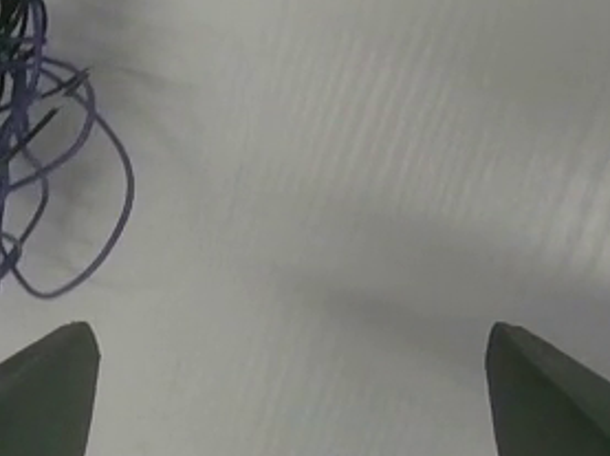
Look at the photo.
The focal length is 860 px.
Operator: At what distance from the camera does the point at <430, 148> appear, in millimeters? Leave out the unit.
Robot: 218
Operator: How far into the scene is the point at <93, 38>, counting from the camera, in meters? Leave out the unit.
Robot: 0.266
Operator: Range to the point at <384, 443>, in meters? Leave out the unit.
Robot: 0.224
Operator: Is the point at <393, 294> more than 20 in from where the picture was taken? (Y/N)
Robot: N
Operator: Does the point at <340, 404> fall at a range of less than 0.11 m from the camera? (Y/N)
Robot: N
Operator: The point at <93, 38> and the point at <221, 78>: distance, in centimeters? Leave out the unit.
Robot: 4.9
